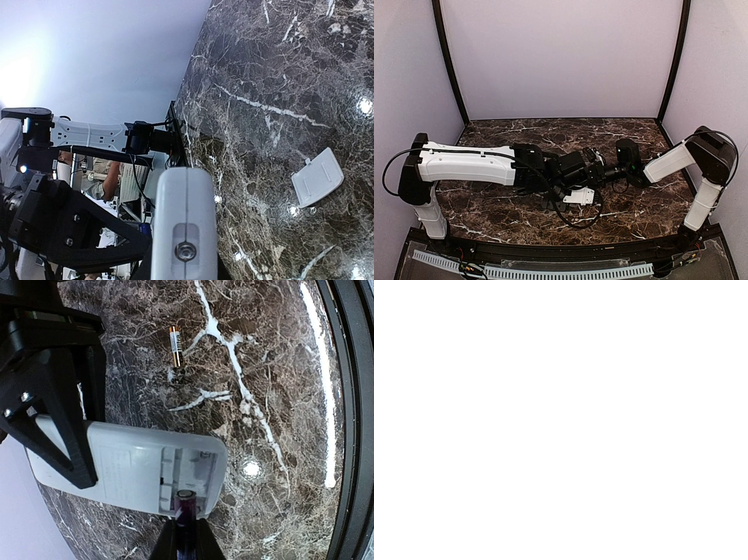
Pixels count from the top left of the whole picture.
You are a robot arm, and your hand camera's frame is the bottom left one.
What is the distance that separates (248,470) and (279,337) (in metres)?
0.136

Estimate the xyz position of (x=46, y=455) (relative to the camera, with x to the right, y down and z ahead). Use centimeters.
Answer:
(-7.9, 2.0, 9.7)

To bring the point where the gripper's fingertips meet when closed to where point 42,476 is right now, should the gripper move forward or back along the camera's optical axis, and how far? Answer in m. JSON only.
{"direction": "forward", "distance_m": 0.023}

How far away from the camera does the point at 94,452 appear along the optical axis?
10.2 cm

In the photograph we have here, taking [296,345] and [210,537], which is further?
[296,345]

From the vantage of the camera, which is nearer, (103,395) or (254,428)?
(103,395)

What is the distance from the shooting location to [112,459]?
0.336ft

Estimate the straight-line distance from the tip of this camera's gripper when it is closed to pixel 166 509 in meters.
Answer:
0.024

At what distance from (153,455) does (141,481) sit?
1.9 cm

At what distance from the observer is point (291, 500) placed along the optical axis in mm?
185

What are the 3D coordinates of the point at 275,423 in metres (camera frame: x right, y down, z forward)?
(0.088, 0.002, 0.177)

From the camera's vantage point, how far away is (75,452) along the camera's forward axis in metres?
0.094

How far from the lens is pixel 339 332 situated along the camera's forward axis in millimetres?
129

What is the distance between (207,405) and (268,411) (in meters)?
0.062

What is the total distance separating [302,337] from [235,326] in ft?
0.208

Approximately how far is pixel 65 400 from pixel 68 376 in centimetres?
1.1

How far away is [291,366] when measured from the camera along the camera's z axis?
0.518 ft

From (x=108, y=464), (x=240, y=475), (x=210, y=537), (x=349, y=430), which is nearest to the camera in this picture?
(x=210, y=537)

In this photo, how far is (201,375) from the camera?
0.197 meters

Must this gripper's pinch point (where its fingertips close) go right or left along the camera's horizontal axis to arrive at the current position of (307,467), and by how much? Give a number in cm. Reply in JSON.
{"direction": "right", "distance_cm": 12.3}

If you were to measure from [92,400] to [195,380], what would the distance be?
0.383ft

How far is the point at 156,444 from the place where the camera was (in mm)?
98

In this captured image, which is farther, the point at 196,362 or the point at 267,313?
the point at 196,362

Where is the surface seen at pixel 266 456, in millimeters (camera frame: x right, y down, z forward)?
(85, 36, 187)

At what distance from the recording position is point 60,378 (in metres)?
0.076

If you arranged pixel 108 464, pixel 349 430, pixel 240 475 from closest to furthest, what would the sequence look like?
pixel 108 464
pixel 349 430
pixel 240 475

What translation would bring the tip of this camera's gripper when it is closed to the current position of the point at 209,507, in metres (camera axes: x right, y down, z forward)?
(0.014, -0.003, 0.018)
